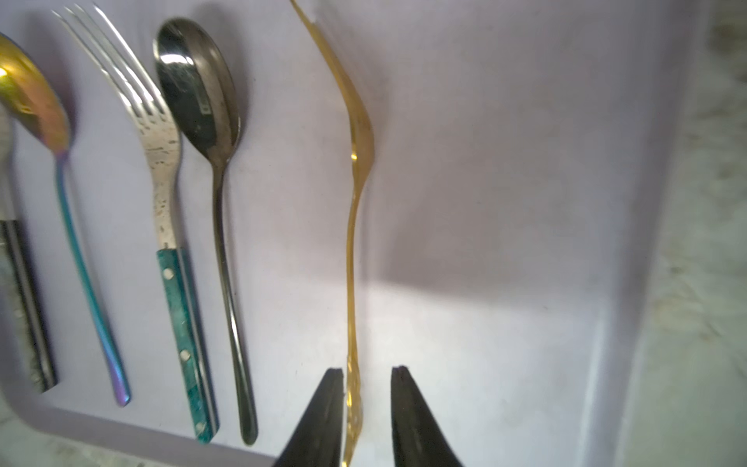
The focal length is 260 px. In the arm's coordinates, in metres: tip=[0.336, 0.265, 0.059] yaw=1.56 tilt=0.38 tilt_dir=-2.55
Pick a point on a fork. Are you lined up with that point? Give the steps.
Fork: pixel (123, 70)
Spot straight below the gripper: (386, 327)
Gap right in the picture ≈ -0.139 m
Gap up in the picture ≈ 0.121 m
Picture right, in the arm's axes = (cos(yaw), sin(yaw)) = (cos(1.56), sin(1.56)) = (0.011, 1.000)
Picture up, in the arm's axes = (-sin(yaw), cos(yaw)) = (-1.000, 0.011)
Move = gap right * picture right + gap up * picture up = -0.139 * (0.011, 1.000) + 0.121 * (-1.000, 0.011) = (-0.123, -0.138) m
Goal = tip + move = (0.336, 0.265) + (-0.123, -0.138) = (0.213, 0.127) m
Length of the move = sqrt((-0.123)^2 + (-0.138)^2) = 0.185 m
Lined up (within 0.02 m)? 0.185 >= 0.02, so no
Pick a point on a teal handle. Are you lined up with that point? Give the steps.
Teal handle: pixel (172, 257)
Spot straight below the gripper: (386, 327)
Gap right in the picture ≈ -0.114 m
Gap up in the picture ≈ 0.030 m
Picture right, in the arm's axes = (cos(yaw), sin(yaw)) = (cos(1.56), sin(1.56)) = (0.011, 1.000)
Picture up, in the arm's axes = (-sin(yaw), cos(yaw)) = (-1.000, 0.011)
Move = gap right * picture right + gap up * picture up = -0.114 * (0.011, 1.000) + 0.030 * (-1.000, 0.011) = (-0.031, -0.114) m
Goal = tip + move = (0.336, 0.265) + (-0.031, -0.114) = (0.305, 0.151) m
Length of the move = sqrt((-0.031)^2 + (-0.114)^2) = 0.118 m
Lined up (within 0.02 m)? 0.118 >= 0.02, so no
